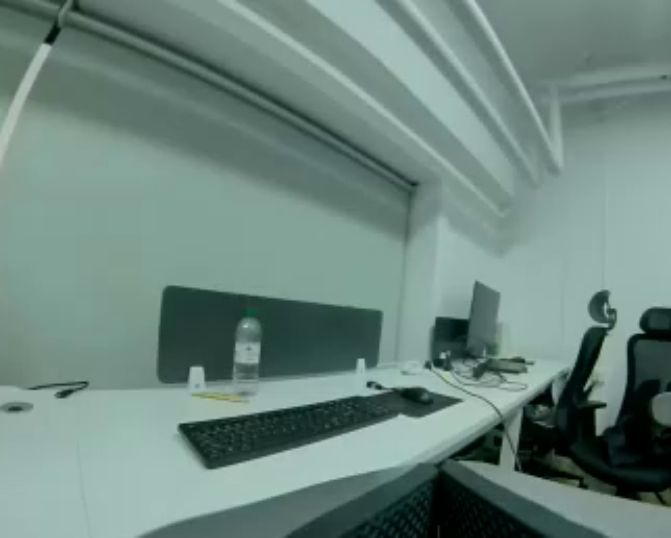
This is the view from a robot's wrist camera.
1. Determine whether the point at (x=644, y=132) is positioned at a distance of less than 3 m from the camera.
yes
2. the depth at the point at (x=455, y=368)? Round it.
1.4 m
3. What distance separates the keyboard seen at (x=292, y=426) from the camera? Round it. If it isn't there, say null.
0.6 m
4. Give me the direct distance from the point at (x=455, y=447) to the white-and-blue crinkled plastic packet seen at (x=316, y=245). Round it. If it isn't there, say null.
null
